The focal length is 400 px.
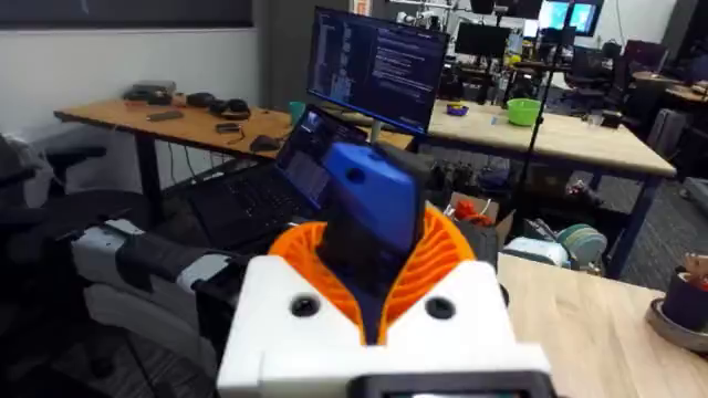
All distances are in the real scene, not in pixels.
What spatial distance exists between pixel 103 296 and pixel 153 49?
2411 mm

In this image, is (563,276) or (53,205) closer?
(563,276)

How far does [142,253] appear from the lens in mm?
411

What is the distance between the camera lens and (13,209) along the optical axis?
1.290 metres

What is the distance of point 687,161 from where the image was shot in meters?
3.825

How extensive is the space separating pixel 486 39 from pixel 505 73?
445 mm

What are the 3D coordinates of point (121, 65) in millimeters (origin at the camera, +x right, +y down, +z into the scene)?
(-1324, -714, 2255)

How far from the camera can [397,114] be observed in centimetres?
148.0

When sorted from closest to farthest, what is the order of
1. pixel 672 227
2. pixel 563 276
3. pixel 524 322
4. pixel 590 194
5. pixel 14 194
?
pixel 524 322 → pixel 563 276 → pixel 14 194 → pixel 590 194 → pixel 672 227

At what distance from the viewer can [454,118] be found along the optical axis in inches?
91.18

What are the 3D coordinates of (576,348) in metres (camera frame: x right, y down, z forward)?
(0.322, 0.230, 0.597)

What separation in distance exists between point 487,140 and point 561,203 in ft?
1.545

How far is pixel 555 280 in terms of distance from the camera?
29.56 inches

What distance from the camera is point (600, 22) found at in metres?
5.626

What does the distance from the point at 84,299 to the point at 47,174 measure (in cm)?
163.9

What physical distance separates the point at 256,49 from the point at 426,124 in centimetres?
243.9

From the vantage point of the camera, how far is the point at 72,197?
172.0 cm

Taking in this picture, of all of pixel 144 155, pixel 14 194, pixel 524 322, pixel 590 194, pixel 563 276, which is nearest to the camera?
pixel 524 322

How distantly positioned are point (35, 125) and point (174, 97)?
0.628 m

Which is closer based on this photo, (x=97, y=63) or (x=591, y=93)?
(x=97, y=63)

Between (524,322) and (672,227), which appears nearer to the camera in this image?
(524,322)

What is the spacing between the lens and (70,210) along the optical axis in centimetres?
162.5

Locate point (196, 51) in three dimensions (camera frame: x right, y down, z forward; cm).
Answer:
(-110.7, -97.2, 276.1)
